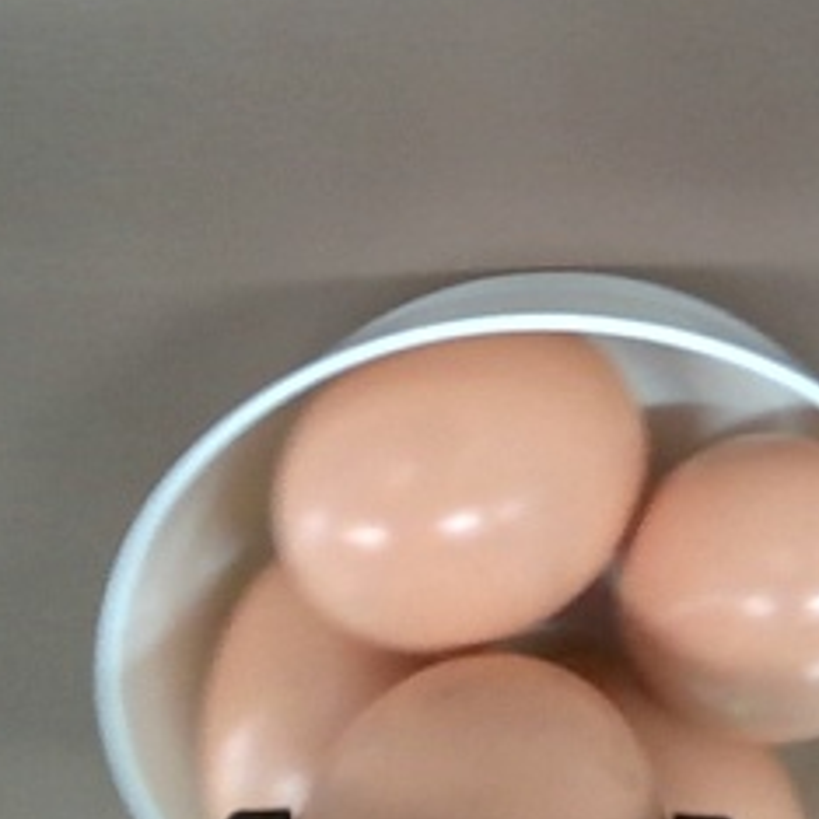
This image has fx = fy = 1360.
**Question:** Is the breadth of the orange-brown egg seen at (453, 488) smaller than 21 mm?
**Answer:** No.

